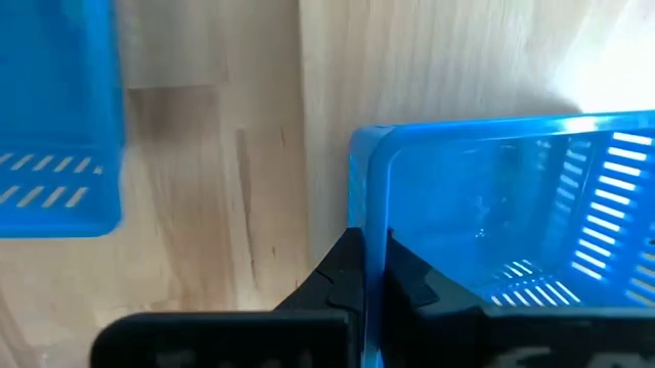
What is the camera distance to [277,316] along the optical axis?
0.035 metres

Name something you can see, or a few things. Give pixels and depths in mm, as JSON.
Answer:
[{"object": "blue basket", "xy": [491, 214], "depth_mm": 191}]

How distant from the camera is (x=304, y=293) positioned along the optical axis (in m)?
0.064

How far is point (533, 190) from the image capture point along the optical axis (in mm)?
192

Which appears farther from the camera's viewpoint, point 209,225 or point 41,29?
point 209,225

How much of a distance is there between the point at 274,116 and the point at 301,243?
7.7cm

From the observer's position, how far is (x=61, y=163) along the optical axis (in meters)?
0.140

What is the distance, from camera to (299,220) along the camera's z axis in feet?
0.629

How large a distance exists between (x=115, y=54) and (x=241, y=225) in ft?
0.323

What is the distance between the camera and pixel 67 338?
184 millimetres

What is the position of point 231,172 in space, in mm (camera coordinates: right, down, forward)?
(-52, -7, 171)

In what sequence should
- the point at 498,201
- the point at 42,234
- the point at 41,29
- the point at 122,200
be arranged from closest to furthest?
the point at 42,234 < the point at 41,29 < the point at 122,200 < the point at 498,201

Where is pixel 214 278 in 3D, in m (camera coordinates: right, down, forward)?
(-0.069, 0.054, 0.192)

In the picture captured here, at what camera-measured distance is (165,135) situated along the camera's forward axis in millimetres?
156

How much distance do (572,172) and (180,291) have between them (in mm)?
235

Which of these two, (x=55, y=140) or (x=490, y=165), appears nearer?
(x=55, y=140)

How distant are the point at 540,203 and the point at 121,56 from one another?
0.231m

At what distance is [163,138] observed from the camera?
0.514 feet
